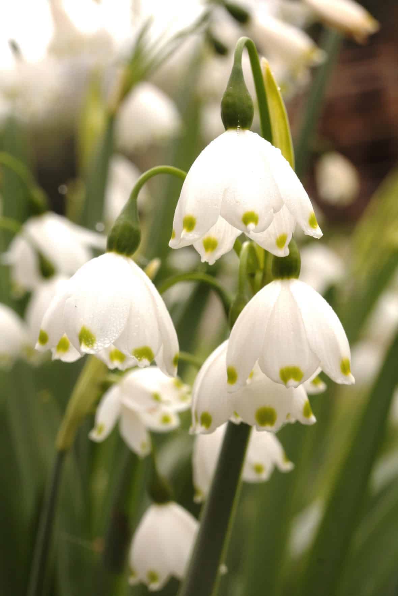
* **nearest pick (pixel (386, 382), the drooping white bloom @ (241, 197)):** the drooping white bloom @ (241, 197)
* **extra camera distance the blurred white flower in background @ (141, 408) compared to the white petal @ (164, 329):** 32 mm
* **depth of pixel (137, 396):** 191 mm
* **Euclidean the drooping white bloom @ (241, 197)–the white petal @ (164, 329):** 26 mm
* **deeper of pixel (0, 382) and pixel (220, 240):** pixel (0, 382)
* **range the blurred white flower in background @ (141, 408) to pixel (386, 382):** 57 mm
